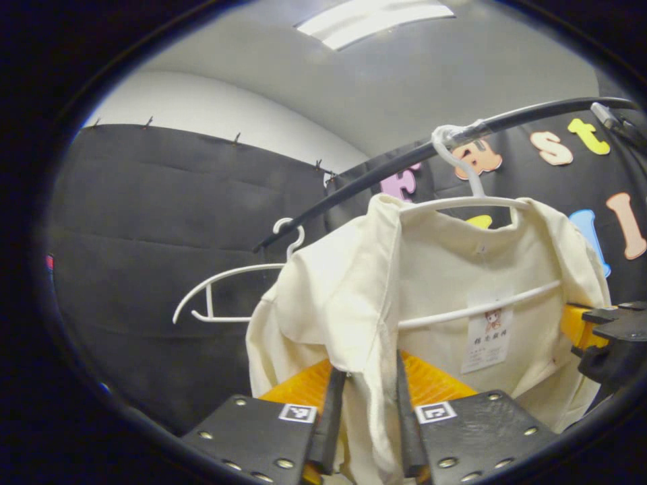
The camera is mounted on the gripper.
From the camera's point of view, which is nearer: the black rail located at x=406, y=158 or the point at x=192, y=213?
The nearer one is the black rail located at x=406, y=158.
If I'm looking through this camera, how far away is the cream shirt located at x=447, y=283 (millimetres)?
I'd say 146mm.
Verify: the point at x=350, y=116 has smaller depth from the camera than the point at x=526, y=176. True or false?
false
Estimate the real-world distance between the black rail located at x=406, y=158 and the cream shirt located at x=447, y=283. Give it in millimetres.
Roughly 152mm.
